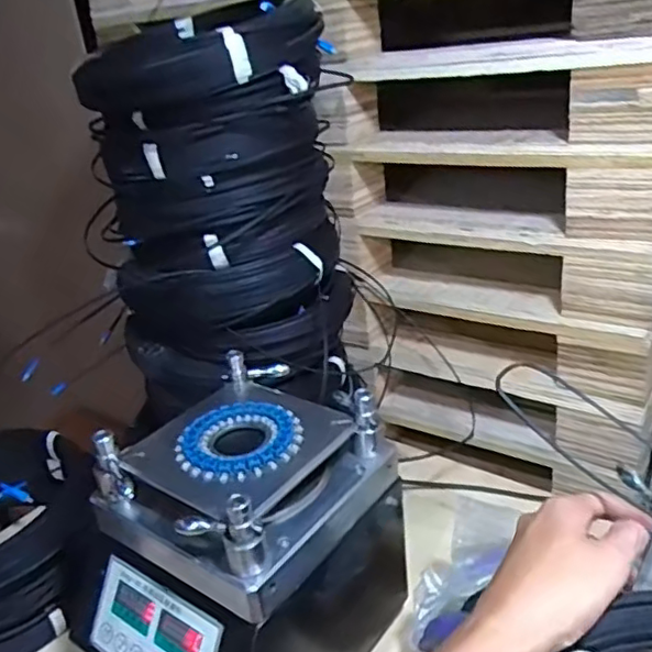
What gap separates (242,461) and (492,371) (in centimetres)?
55.7

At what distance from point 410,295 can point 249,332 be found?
12.01 inches

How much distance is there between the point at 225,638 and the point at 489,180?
762 mm

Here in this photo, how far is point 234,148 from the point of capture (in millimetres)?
821

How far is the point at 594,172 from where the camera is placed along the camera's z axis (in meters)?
0.819

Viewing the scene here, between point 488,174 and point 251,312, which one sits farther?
point 488,174

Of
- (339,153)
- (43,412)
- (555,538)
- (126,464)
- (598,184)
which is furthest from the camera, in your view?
(43,412)

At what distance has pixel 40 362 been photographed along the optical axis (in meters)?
1.328

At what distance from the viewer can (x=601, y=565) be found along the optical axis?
1.221 ft

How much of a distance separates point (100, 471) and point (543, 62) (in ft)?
2.312

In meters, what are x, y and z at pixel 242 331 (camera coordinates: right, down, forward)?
(-0.115, 0.008, 0.905)

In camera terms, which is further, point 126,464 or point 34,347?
point 34,347

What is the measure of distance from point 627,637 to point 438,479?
0.640m

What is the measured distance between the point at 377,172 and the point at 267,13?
0.361m

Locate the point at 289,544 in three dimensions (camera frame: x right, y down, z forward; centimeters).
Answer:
(-3.0, 18.3, 54.9)

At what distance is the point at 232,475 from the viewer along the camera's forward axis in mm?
578

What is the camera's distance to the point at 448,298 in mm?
1078

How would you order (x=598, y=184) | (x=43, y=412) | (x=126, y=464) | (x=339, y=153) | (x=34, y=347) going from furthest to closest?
1. (x=43, y=412)
2. (x=34, y=347)
3. (x=339, y=153)
4. (x=598, y=184)
5. (x=126, y=464)

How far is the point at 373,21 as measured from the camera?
1020 millimetres

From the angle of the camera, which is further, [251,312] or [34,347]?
[34,347]

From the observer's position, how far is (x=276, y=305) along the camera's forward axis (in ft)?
2.953

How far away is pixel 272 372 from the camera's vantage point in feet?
2.451

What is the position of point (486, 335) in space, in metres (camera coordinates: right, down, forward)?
(0.249, 0.015, 1.021)
